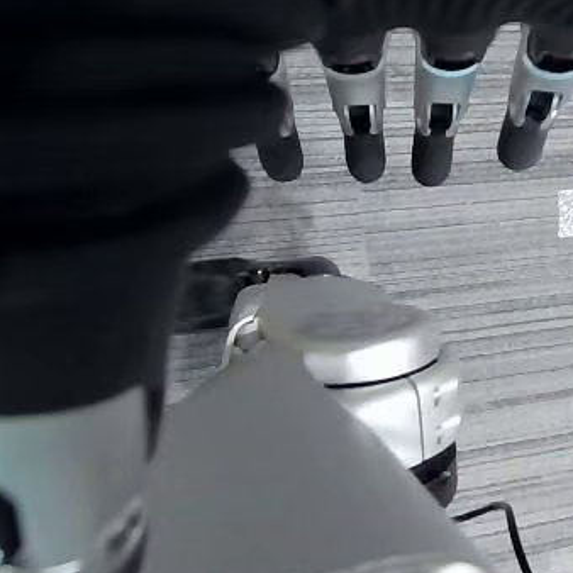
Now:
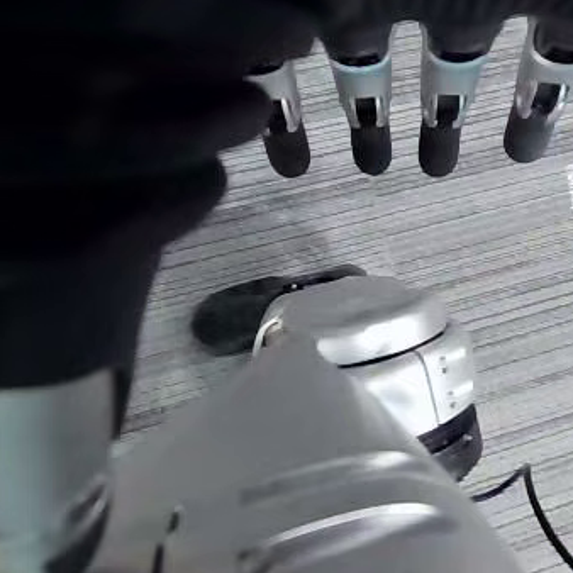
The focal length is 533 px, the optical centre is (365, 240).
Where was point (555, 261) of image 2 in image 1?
[532, 286]
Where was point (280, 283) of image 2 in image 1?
[246, 267]
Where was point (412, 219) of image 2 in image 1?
[396, 221]
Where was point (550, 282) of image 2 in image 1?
[524, 305]
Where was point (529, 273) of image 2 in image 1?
[505, 294]
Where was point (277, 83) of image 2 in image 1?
hidden
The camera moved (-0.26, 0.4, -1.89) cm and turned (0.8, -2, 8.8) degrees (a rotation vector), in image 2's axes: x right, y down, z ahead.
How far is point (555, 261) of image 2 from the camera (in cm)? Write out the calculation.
In image 1: (532, 286)
Lens distortion: small
Without the rotation = (532, 286) rotated by (-0.8, 2, -8.8) degrees = (559, 266)
Shift in y = 266 − 261 = 5 px, too small to triangulate
Estimated depth ≈ 58.3 cm
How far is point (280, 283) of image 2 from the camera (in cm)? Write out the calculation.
In image 1: (246, 267)
Lens distortion: small
Without the rotation = (246, 267) rotated by (-0.8, 2, -8.8) degrees = (271, 291)
Shift in x = 271 − 280 = -9 px, too small to triangulate
Estimated depth ≈ 55.2 cm
